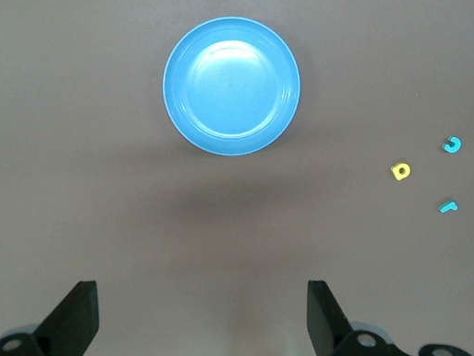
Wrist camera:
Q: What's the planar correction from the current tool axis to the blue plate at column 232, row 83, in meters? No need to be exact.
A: Move 0.02 m to the right and 0.13 m up.
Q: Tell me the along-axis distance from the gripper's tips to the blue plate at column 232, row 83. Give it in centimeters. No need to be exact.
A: It's 38 cm.
